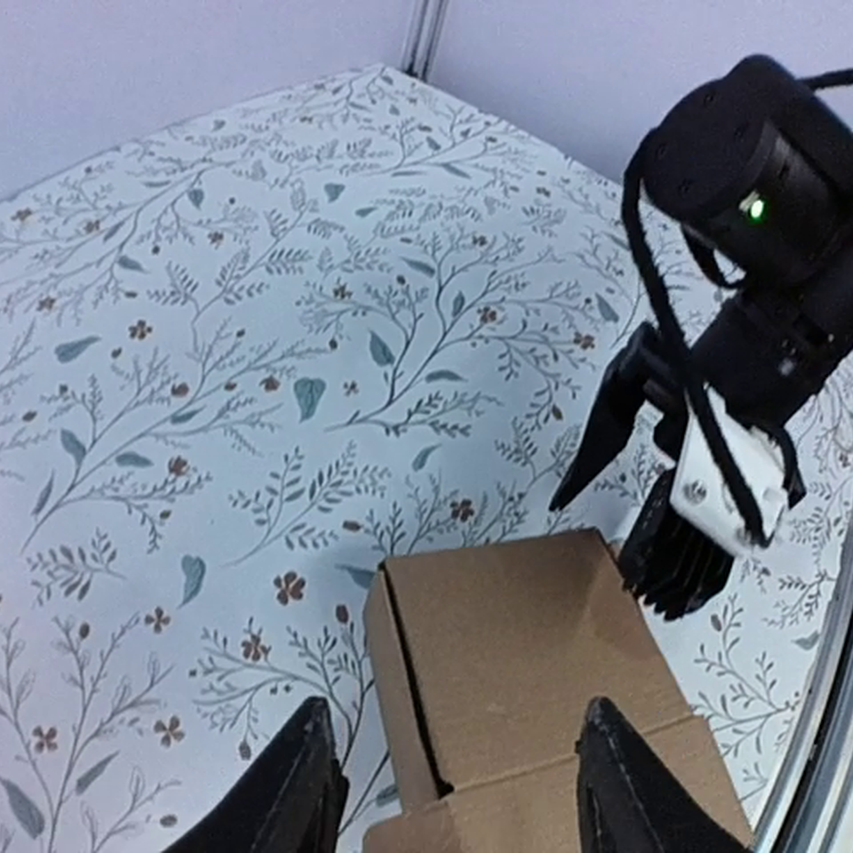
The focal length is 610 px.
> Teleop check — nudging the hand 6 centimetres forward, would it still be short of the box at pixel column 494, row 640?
yes
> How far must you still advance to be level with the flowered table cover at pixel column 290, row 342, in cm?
about 30.2 centimetres
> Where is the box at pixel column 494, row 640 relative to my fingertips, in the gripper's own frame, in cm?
right: 1.4 centimetres, down: 8.4 centimetres, forward: 10.3 centimetres
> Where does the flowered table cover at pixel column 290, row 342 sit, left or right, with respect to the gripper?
left
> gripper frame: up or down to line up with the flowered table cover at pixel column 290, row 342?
down
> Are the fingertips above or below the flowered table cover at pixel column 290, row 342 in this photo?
below
